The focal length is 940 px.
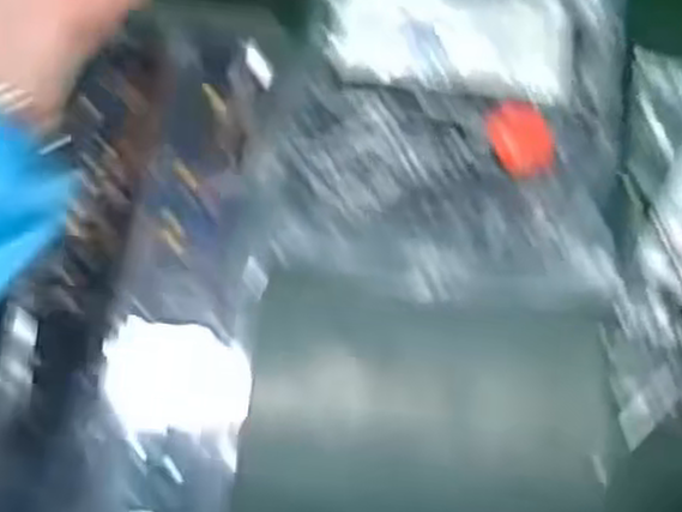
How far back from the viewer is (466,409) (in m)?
0.40

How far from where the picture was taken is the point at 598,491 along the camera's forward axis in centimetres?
39.5

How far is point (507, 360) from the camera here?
399mm

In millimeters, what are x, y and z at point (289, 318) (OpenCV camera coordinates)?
(-22, 26, 397)

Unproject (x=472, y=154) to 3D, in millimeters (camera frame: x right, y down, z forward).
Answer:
(56, -43, 404)

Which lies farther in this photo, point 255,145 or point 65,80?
point 255,145

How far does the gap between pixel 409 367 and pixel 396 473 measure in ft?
0.15

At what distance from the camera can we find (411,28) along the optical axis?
0.40 metres

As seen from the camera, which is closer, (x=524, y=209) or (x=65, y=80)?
(x=65, y=80)

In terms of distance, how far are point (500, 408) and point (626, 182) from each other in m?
0.11

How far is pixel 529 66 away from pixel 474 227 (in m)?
0.07

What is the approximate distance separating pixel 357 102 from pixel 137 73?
0.314 feet

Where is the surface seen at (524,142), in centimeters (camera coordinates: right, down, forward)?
(7.9, -4.9, 41.2)

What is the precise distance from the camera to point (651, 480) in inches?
15.62

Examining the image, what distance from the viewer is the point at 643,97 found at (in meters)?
0.43

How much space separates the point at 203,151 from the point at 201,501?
0.485 ft

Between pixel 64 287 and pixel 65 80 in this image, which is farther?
pixel 64 287

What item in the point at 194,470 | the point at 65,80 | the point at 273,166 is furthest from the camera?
the point at 273,166

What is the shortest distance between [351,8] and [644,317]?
181 mm

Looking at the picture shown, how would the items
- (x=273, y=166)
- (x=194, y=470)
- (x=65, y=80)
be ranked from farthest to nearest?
(x=273, y=166) > (x=194, y=470) > (x=65, y=80)

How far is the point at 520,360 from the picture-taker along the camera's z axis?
0.40 m

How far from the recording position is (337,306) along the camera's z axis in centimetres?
39.9

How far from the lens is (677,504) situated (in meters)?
0.40
